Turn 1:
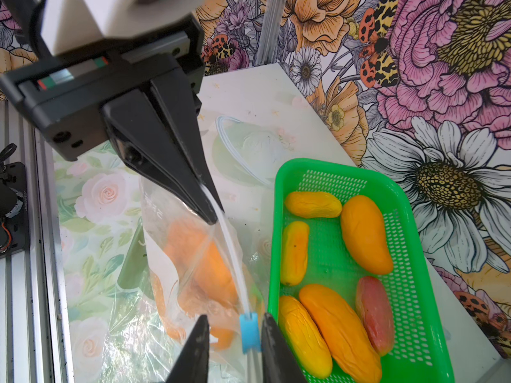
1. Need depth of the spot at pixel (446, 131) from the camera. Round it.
Approximately 43 cm.
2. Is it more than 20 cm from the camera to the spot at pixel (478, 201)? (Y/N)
Y
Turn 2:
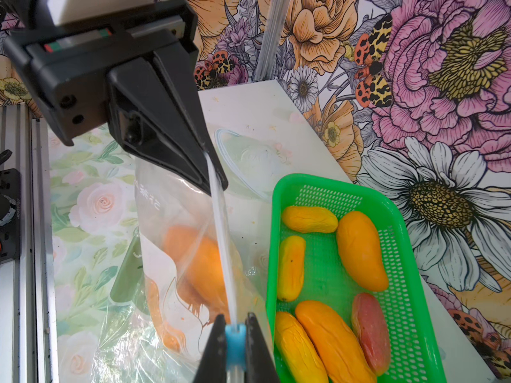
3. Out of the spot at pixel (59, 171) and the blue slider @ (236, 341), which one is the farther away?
That would be the spot at pixel (59, 171).
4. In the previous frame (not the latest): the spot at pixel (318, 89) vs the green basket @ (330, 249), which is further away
The spot at pixel (318, 89) is the farther one.
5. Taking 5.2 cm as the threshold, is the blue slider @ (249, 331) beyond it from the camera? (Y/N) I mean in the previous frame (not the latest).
Y
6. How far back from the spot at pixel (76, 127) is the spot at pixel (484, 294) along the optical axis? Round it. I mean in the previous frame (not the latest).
The spot at pixel (484, 294) is 35 cm farther back.
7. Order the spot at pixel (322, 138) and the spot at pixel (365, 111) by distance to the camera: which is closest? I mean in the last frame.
The spot at pixel (365, 111) is nearer.
